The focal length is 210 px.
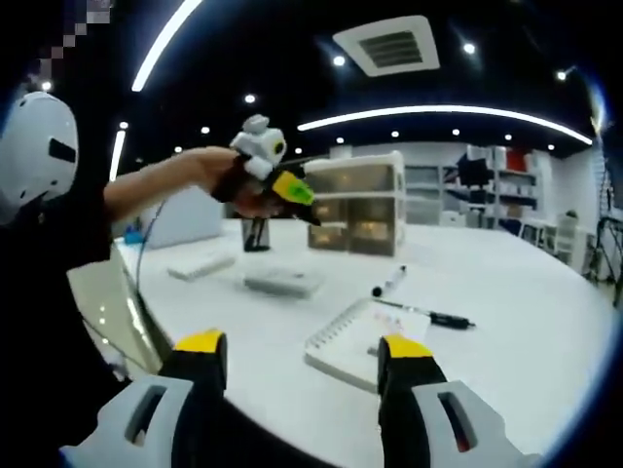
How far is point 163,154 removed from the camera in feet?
13.958

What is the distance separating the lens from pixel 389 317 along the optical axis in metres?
0.193

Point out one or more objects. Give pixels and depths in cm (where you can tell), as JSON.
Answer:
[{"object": "notebook", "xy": [362, 343], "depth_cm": 15.8}, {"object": "black mesh pen cup", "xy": [257, 234]}]

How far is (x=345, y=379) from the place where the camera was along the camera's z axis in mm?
128

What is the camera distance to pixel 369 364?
13.2 cm

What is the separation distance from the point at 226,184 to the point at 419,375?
0.315 m

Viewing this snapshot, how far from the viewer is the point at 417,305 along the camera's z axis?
8.95 inches

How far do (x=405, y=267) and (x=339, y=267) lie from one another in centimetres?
13.0

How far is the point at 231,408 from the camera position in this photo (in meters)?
0.105

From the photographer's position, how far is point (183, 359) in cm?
7.3

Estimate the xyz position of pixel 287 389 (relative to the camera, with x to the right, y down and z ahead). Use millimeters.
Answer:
(-13, 109, 123)

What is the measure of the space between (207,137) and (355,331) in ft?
17.325

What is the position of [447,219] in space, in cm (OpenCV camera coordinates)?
(179.6, -27.3, 216.7)

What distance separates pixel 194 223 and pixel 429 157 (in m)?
5.299

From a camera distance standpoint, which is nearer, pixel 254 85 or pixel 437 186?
pixel 254 85

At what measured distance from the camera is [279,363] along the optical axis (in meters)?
0.153

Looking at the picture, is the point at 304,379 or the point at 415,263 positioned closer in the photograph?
the point at 304,379

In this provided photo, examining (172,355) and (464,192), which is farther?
(464,192)
